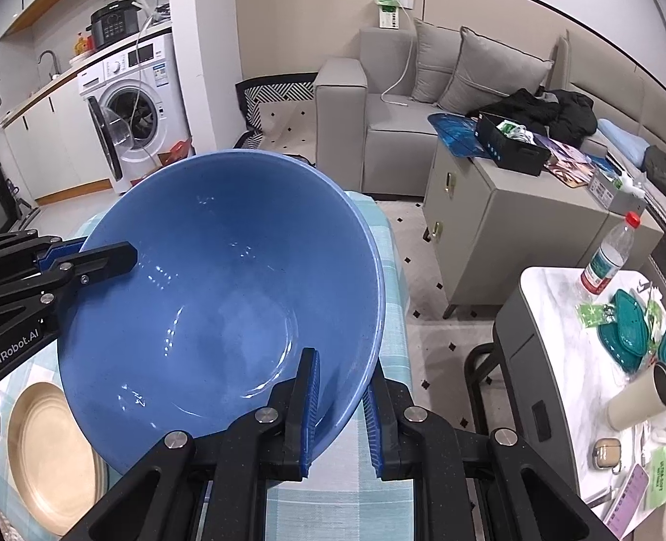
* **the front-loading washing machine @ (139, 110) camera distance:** 108cm
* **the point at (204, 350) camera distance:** 17cm
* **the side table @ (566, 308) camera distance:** 46cm
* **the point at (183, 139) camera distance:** 124cm
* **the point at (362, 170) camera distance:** 115cm
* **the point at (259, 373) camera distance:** 17cm
